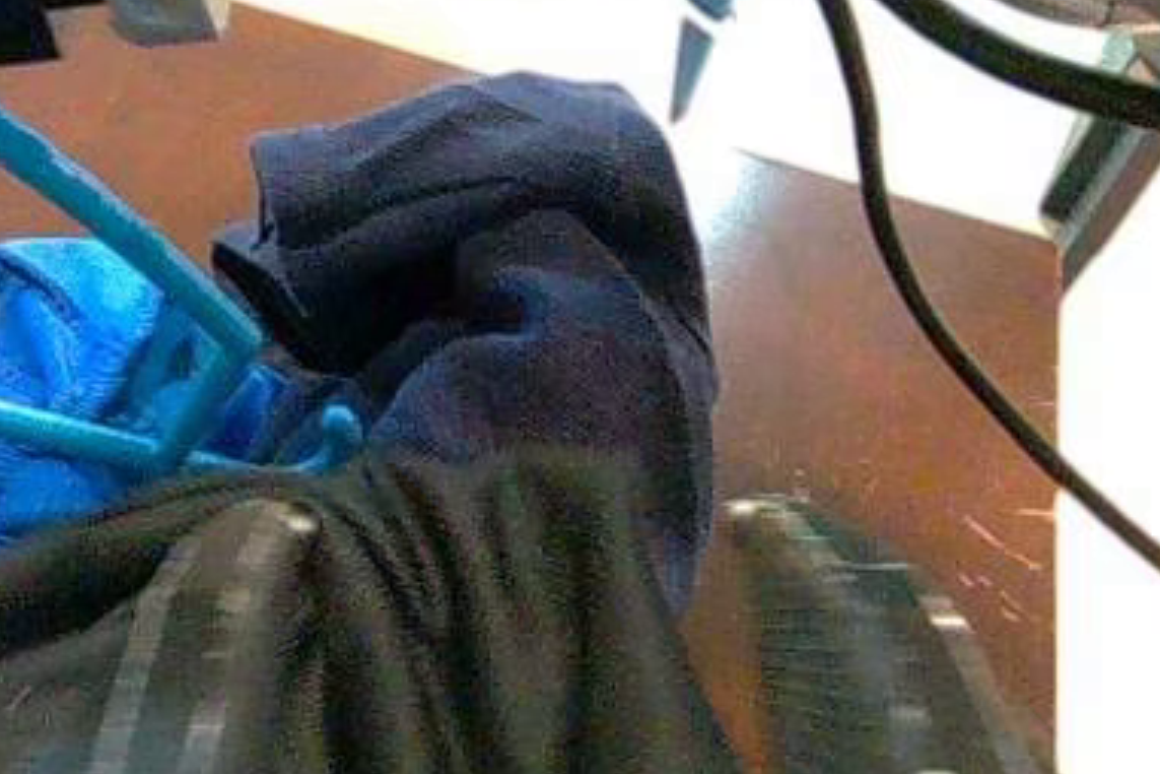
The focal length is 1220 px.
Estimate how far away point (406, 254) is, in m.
0.283
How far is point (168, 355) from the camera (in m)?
0.300
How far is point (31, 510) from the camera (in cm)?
24.6
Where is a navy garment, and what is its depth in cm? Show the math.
Position in the image: (476, 251)
Opposite edges: (252, 161), (714, 381)
Size in the image = √((714 - 252)² + (381 - 161)²) = 512 px
Real size ≈ 11.7 cm
Distance = focal length × real size / size in the image = 1220 × 11.7 / 512 = 27.9 cm
